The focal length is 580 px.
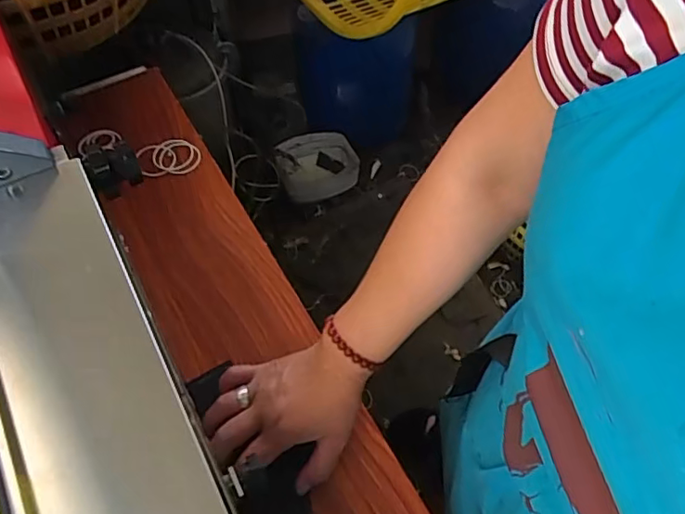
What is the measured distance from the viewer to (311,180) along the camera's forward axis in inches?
57.92

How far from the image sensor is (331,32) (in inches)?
49.39

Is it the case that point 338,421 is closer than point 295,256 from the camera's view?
Yes

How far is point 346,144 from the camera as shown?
154.5cm

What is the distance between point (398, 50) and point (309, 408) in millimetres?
1142

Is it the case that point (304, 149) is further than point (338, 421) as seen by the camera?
Yes

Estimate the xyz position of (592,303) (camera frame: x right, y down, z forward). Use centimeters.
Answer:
(9.1, 1.7, 21.0)

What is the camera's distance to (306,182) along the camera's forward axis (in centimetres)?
146.5

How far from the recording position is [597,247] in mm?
217

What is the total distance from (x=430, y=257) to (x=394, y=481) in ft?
0.682

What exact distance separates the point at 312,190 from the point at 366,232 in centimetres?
18.2

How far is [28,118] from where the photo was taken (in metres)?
0.456

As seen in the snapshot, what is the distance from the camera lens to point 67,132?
2.267ft

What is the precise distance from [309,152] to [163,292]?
3.159 ft

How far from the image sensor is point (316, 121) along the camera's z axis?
5.127ft

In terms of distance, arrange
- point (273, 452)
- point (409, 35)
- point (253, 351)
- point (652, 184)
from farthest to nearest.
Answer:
point (409, 35) > point (253, 351) > point (273, 452) > point (652, 184)

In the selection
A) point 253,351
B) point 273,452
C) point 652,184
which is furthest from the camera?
point 253,351

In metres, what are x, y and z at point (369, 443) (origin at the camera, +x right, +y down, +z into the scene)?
(0.024, 0.167, 0.524)

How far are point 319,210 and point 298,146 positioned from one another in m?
0.177

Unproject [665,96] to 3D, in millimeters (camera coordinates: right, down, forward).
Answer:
(113, -56, 199)

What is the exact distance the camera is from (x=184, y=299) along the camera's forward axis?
602 millimetres

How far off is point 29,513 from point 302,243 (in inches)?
43.36

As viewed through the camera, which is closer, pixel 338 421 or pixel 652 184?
pixel 652 184
